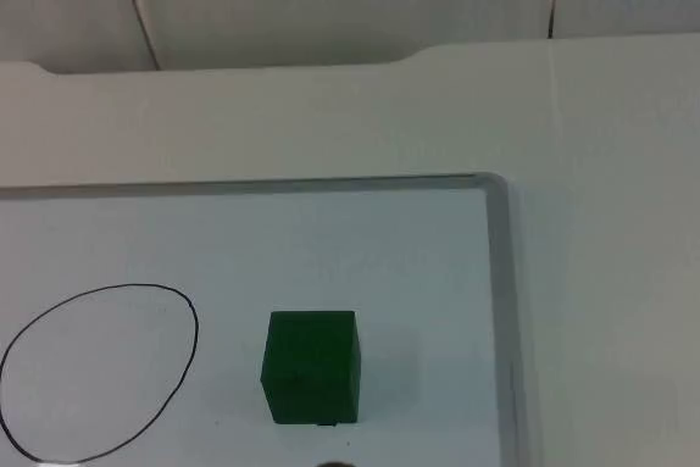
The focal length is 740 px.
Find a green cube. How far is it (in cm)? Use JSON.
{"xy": [310, 377], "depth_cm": 40.4}
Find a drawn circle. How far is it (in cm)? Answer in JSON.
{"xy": [137, 295], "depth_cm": 52.3}
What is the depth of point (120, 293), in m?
0.525
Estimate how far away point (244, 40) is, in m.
0.741
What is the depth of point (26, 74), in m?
0.737
